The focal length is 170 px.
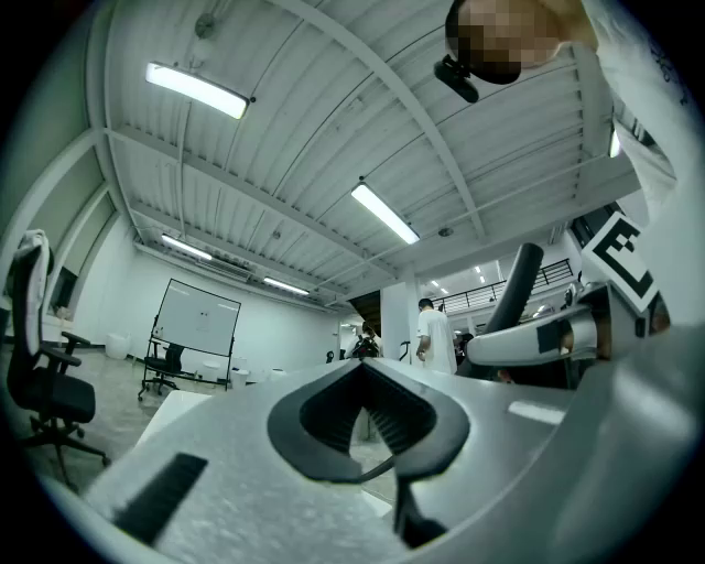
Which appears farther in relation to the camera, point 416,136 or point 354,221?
point 354,221

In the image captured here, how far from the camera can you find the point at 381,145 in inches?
56.87

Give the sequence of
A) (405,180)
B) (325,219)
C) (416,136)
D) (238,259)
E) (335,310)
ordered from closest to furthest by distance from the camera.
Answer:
1. (416,136)
2. (405,180)
3. (325,219)
4. (238,259)
5. (335,310)

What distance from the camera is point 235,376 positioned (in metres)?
2.909

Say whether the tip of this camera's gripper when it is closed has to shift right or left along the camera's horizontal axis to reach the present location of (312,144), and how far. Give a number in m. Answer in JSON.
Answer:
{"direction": "left", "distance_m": 0.490}

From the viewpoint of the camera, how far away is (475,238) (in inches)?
102.26

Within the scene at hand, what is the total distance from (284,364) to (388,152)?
536.4cm

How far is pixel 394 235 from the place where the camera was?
2721 millimetres

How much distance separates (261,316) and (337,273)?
257.7 cm

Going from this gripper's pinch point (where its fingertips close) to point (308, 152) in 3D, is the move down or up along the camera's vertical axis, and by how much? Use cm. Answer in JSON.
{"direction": "up", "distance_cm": 142.3}

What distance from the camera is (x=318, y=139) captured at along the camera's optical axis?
1378mm

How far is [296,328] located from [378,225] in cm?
408.7

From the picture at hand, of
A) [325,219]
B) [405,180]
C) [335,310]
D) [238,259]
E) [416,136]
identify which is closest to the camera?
[416,136]

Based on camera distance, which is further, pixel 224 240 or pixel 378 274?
pixel 378 274

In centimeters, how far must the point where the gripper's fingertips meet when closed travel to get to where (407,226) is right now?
215.5

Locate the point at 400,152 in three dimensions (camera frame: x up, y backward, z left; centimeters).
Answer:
(134.6, -149.1, -44.3)

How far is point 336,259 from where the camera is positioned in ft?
11.319

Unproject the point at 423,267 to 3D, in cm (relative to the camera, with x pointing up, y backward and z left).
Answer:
(23.8, -324.1, -131.7)

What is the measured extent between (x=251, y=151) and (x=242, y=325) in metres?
4.108

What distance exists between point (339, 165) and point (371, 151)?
39.1 centimetres

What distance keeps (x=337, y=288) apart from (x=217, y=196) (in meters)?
3.451

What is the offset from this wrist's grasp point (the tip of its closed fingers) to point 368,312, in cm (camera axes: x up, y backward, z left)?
(-99.7, -501.6, -30.0)

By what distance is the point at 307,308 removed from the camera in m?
5.400

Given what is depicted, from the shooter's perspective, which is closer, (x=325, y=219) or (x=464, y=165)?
(x=464, y=165)

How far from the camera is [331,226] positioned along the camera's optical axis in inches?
100.86

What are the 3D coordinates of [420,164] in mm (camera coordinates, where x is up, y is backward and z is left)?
(1291, -1597, -694)

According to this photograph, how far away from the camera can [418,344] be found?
2781 mm
